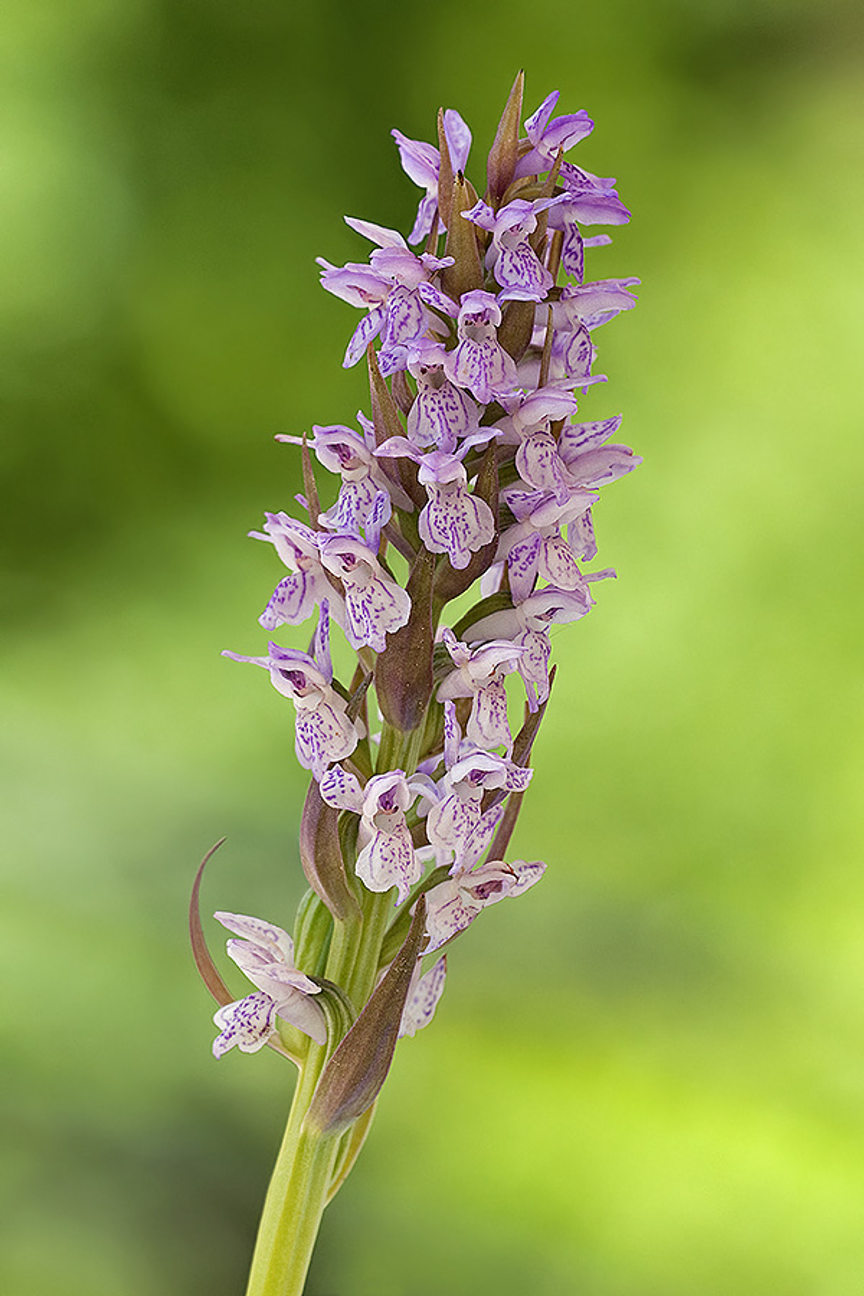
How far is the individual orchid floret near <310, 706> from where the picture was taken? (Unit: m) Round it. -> 0.18 meters
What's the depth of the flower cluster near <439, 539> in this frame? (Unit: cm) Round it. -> 17 centimeters
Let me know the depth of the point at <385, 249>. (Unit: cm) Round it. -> 18 centimeters
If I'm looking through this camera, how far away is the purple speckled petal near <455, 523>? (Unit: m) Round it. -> 0.17 meters
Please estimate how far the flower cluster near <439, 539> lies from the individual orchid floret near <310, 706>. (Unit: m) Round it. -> 0.02 meters
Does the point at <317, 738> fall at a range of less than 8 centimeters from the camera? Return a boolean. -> false
